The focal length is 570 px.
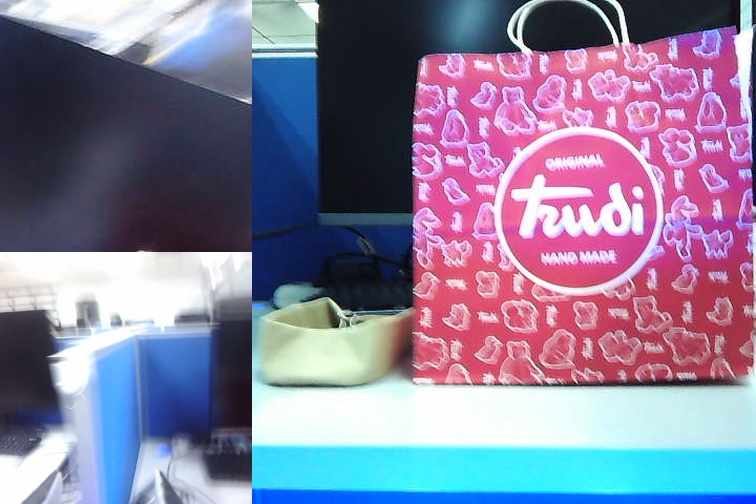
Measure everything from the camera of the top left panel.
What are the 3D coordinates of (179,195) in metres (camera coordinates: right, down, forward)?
(0.054, 0.070, 0.608)

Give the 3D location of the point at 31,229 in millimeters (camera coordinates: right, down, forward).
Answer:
(-109, 118, 670)

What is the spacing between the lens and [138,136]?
0.616 m

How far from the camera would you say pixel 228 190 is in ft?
1.941

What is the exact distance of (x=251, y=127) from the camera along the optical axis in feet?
1.893

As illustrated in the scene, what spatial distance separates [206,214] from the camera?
1.972 ft

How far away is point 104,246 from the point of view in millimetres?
642

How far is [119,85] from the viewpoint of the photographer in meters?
0.616

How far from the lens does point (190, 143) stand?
0.598 meters

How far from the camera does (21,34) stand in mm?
651

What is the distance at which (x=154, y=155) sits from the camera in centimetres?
61.2
